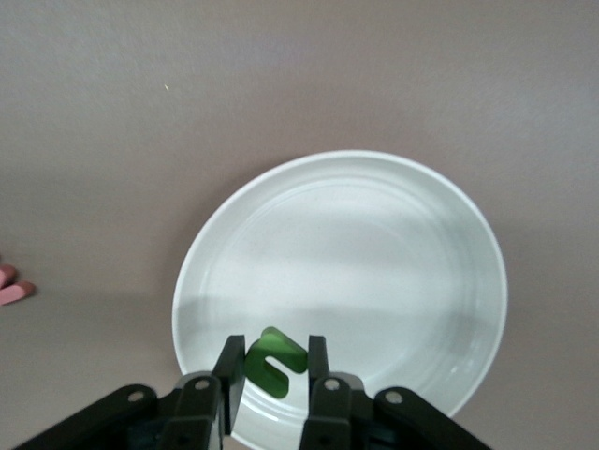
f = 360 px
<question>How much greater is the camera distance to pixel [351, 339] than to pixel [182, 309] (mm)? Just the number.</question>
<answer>35</answer>
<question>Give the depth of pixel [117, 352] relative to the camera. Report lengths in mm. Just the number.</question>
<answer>229</answer>
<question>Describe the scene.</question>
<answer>A black two-fingered gripper holds a small green S-shaped piece over a round, pale plate. The plate sits on a plain greyish-brown surface. Part of some pinkish-red objects shows at the left edge.</answer>
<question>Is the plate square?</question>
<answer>No, the plate is round.</answer>
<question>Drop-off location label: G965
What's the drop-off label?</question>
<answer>G965</answer>
